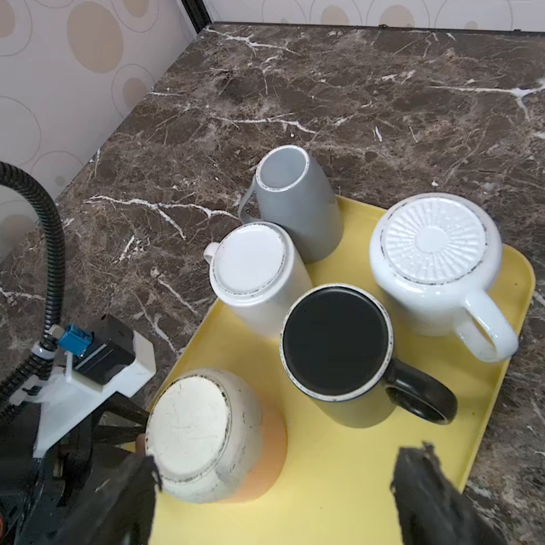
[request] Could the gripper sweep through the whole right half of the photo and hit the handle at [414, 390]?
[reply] Yes.
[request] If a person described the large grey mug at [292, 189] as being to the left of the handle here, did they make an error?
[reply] No.
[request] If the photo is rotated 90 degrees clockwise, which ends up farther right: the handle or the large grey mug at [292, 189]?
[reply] The large grey mug.
